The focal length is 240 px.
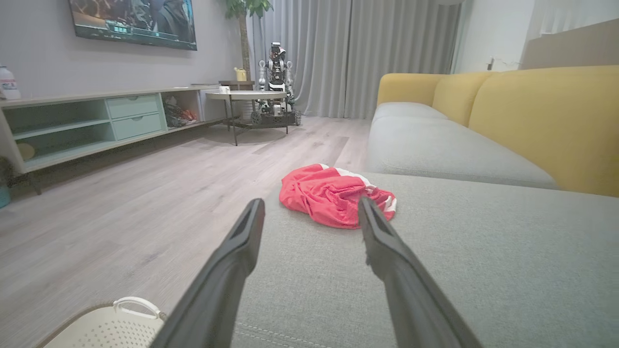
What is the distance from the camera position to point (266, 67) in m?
2.959

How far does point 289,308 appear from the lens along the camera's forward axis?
0.893ft

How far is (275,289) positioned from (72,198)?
1.614 metres

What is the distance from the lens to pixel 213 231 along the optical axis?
3.371ft

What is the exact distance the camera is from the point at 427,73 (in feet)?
11.424

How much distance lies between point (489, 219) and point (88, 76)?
2.546 meters

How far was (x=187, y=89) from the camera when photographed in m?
2.303

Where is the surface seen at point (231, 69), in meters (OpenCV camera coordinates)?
(-1.140, -1.680, 3.426)

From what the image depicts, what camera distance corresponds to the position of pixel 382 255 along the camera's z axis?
79 millimetres

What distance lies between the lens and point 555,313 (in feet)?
0.797

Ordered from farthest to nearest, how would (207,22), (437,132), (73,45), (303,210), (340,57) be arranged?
(340,57), (207,22), (73,45), (437,132), (303,210)

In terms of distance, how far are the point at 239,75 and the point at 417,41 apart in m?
2.597

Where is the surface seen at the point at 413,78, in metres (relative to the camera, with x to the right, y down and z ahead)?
(1.223, -1.254, 2.751)

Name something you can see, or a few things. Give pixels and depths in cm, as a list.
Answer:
- garment (329, 194): 44.0 cm

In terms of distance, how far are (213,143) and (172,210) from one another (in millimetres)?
1339

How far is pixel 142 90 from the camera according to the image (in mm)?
1799

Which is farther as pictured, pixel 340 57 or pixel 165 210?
pixel 340 57

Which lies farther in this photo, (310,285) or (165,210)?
(165,210)
